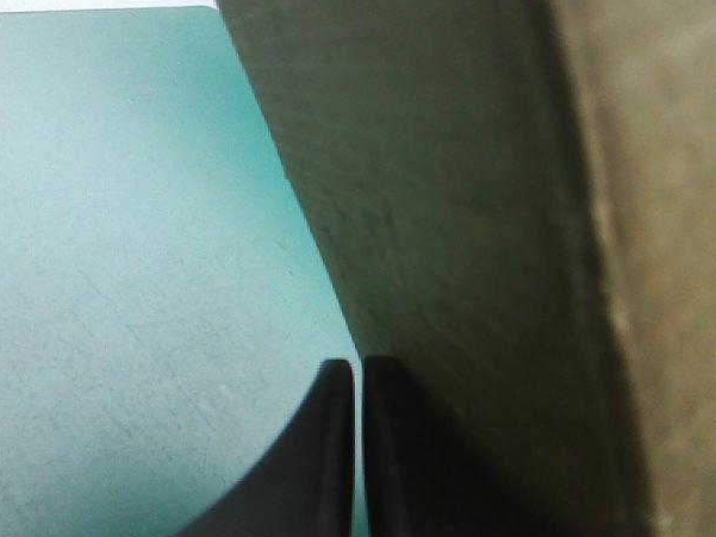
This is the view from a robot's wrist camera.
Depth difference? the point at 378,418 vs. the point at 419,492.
I'd say 2.1 cm.
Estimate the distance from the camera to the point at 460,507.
The camera is 6.9 cm from the point at 460,507.
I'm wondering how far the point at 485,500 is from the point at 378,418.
Best guess: 2.6 cm.
